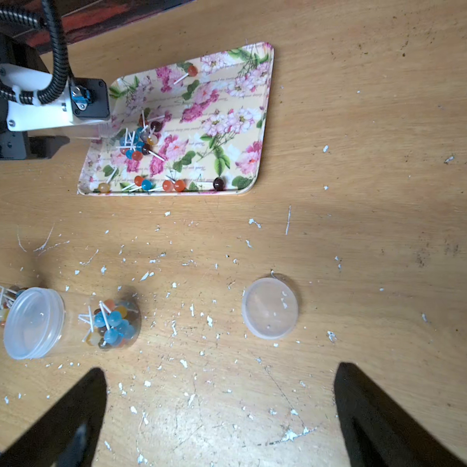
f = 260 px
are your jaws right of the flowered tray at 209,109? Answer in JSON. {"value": true}
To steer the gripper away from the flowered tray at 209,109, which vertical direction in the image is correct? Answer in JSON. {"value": "down"}
